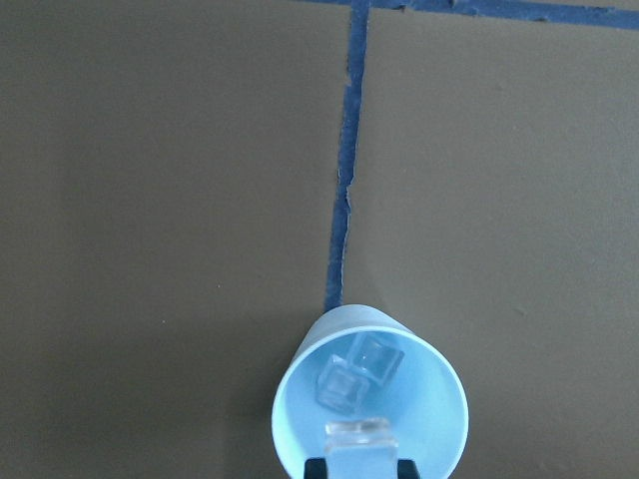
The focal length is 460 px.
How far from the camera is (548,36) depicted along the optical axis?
0.808 ft

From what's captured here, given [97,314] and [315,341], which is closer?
[315,341]

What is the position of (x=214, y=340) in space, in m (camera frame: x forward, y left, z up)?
(0.261, 0.060, -0.058)

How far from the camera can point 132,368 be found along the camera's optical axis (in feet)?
0.863

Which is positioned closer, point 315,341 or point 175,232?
point 315,341

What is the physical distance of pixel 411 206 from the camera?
255mm

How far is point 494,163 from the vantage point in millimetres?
252

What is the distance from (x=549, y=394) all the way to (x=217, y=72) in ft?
0.850

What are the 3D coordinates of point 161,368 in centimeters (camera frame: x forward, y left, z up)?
(26.3, 9.1, -7.5)

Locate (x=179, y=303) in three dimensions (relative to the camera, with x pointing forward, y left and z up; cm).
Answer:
(26.0, 8.0, -3.7)

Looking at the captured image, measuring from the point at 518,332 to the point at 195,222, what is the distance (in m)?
0.192

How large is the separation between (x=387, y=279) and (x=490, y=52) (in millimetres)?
135

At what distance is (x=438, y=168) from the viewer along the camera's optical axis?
0.253m

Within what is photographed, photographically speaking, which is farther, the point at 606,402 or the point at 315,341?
the point at 606,402

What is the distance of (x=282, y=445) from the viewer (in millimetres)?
182

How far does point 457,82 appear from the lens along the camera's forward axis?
0.816 feet

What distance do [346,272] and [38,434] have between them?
0.202 metres

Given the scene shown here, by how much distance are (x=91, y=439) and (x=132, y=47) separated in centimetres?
22.2

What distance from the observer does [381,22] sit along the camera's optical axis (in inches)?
9.68

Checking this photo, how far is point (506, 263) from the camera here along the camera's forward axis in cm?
25.7

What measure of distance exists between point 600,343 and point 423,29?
0.201m
